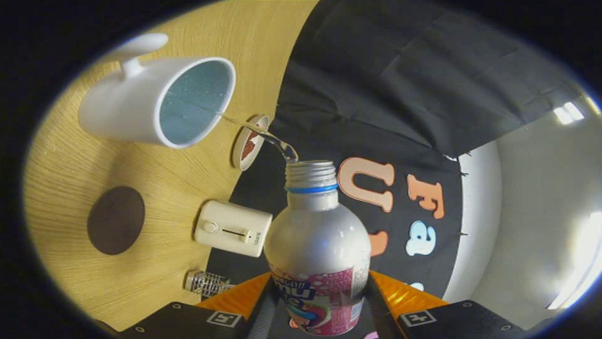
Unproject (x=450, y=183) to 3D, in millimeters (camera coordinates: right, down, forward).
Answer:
(872, 57, 985)

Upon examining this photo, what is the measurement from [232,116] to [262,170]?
42.1 centimetres

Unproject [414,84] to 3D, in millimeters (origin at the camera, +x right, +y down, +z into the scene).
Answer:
(465, -442, 722)

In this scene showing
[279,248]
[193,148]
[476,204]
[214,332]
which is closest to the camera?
[214,332]

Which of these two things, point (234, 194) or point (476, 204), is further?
point (476, 204)

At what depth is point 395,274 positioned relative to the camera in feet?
2.475

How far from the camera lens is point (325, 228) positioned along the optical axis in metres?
0.101

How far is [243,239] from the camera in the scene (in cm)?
44.3

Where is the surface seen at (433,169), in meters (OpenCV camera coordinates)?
(0.740, -0.028, 0.999)

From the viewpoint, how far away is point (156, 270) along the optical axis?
10.11 inches

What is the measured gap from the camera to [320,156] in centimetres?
93.2

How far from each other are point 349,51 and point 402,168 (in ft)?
2.248

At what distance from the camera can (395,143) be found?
0.998m

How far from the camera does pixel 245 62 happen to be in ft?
1.079

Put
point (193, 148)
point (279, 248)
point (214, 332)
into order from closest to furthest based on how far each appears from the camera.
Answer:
point (214, 332) < point (279, 248) < point (193, 148)

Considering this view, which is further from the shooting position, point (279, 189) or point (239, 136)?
point (279, 189)

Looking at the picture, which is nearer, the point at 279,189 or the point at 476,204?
the point at 279,189

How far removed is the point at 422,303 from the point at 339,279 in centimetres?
5.1

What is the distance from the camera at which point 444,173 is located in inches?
39.50

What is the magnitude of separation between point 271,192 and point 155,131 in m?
0.721

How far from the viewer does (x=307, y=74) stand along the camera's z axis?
2.615 feet

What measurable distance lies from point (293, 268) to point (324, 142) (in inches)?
35.07

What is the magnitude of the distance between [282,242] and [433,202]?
42.68 inches
